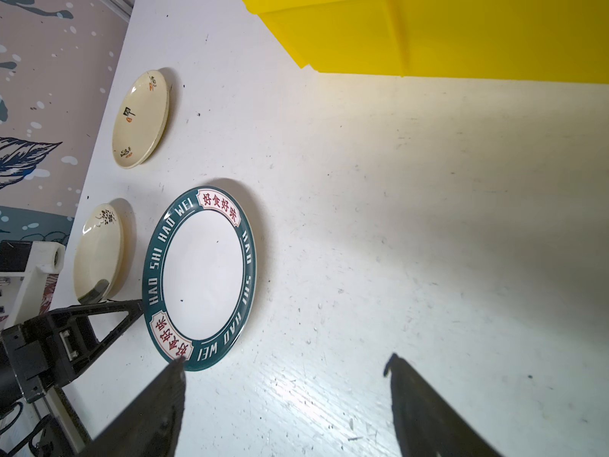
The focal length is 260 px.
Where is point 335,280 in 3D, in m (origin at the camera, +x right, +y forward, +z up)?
(0.024, 0.212, -0.040)

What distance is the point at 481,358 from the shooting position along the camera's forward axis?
16.2 cm

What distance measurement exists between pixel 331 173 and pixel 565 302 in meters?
0.164

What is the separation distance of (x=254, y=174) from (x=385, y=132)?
0.439 feet

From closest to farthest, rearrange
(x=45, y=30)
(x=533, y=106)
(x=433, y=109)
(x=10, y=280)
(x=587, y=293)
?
(x=587, y=293) < (x=533, y=106) < (x=433, y=109) < (x=10, y=280) < (x=45, y=30)

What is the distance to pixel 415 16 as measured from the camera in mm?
148

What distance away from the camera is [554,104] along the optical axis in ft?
0.542

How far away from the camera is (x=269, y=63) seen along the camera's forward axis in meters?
0.288

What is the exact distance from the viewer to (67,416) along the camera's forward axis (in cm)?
39.1

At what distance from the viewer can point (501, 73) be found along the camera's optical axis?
0.572 ft

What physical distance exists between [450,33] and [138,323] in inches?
16.52

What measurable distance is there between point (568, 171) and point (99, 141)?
2.188 feet

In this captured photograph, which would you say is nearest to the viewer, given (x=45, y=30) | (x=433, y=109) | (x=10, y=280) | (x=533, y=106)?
(x=533, y=106)

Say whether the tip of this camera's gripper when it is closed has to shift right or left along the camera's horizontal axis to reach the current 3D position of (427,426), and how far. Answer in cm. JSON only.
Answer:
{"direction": "right", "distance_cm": 4.0}

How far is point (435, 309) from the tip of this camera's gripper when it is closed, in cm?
12.3

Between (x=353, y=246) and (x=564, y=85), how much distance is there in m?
0.157

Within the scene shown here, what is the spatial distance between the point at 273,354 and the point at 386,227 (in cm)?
14.1

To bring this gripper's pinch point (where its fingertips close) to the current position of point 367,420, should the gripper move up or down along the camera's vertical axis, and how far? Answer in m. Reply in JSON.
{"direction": "down", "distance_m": 0.076}

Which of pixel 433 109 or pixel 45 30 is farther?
pixel 45 30

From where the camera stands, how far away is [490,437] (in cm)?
15.5

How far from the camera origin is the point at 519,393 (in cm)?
15.2

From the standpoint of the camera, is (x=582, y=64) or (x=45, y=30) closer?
(x=582, y=64)

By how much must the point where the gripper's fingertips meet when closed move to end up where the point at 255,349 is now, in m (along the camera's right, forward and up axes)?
(-0.040, 0.141, -0.055)

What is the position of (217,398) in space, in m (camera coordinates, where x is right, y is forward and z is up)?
(-0.087, 0.250, -0.157)

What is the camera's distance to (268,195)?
0.258 meters

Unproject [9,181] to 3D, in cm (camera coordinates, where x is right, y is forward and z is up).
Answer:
(-56.3, 44.9, 8.3)
